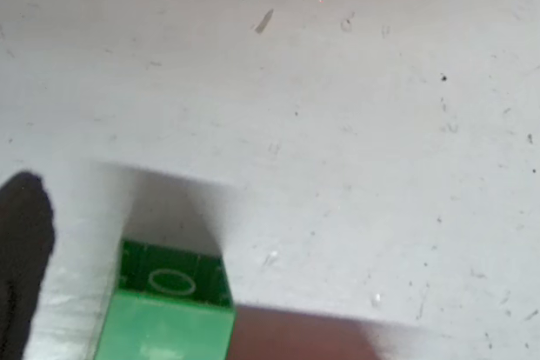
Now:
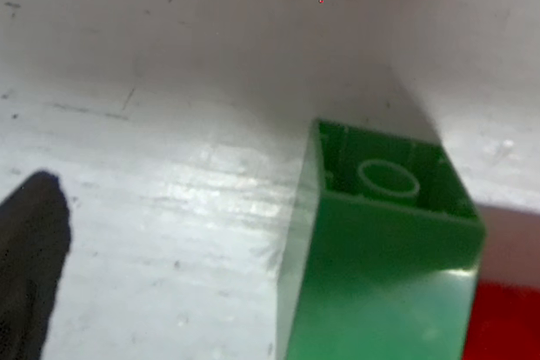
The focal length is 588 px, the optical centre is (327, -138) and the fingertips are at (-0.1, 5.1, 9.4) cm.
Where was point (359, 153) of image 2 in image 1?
[153, 264]
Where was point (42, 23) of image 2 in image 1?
out of view
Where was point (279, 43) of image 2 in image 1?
[98, 175]
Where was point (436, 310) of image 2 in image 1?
out of view
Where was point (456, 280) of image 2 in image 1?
[211, 356]
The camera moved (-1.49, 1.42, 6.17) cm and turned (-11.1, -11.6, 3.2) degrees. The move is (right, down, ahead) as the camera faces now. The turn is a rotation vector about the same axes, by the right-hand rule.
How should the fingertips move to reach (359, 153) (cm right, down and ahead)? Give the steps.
In image 1: (153, 264)
Lens distortion: small
With the camera's turn undone = (153, 264) rotated by (11.1, 11.6, -3.2) degrees = (304, 110)
Parallax in x = 304 - 359 = -55 px
Pixels from centre = 304 - 327 = -23 px
Depth = (focal length * move right - pixels from centre * move ahead) / parallax = (588 * (-1.49) - (-23) * 6.17) / (-55) = (-876.12 - (-141.91)) / (-55) = -734.21 / (-55) = 13.3 cm
Right of the camera: about 0.7 cm
Down from the camera: about 6.2 cm
From the fingertips = (right, down, depth) - fingertips = (0.7, 6.2, 13.3) - (-0.1, 5.1, 9.4) = (0.8, 1.1, 3.9) cm
Would the fingertips close on that exact spot? no
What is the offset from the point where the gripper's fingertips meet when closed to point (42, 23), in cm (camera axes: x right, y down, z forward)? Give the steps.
In image 1: out of view, so can't triangulate
Estimated depth: about 13.2 cm
Right of the camera: about -6.4 cm
Down from the camera: about 3.4 cm
From the fingertips = (right, down, depth) - fingertips = (-6.4, 3.4, 13.2) - (-0.1, 5.1, 9.4) = (-6.3, -1.7, 3.8) cm
Would the fingertips close on that exact spot? no
